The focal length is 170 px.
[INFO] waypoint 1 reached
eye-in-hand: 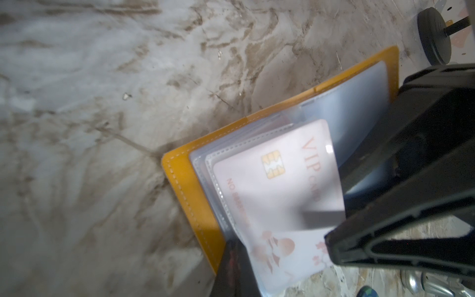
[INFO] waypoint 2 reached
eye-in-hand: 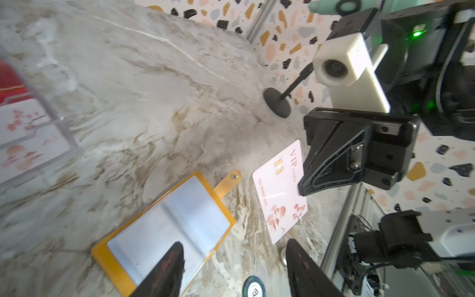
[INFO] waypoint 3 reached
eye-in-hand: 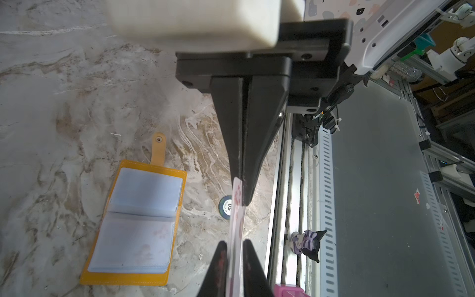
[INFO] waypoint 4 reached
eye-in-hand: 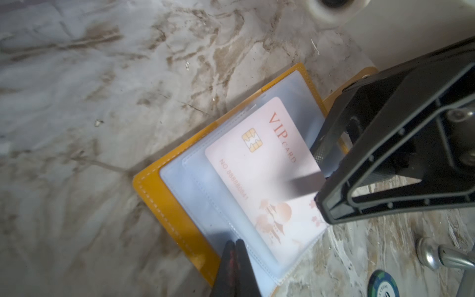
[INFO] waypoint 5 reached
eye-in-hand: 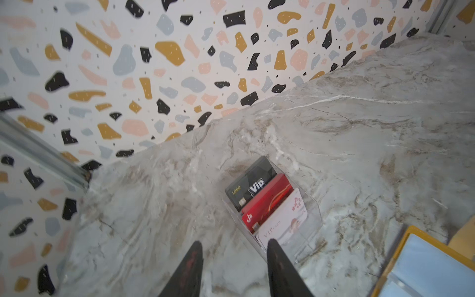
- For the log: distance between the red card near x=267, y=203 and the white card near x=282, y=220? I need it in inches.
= 1.2
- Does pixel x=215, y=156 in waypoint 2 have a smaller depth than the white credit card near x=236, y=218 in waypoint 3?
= No.
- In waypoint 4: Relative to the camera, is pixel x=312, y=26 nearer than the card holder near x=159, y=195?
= No.
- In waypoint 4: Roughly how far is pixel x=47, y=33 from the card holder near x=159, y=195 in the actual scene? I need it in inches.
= 3.9
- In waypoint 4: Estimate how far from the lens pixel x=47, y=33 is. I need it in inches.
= 3.5
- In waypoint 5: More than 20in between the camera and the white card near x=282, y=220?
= No.
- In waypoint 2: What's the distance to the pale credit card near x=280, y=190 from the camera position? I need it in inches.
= 5.8
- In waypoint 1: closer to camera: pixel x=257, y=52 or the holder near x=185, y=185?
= holder near x=185, y=185
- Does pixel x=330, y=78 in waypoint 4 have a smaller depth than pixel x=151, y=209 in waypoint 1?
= No.
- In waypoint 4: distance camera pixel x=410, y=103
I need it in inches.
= 2.9
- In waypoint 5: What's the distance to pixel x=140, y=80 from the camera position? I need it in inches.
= 15.1
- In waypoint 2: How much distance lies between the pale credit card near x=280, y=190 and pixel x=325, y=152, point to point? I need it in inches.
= 2.4
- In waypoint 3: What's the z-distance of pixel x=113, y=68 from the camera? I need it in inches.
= 13.1
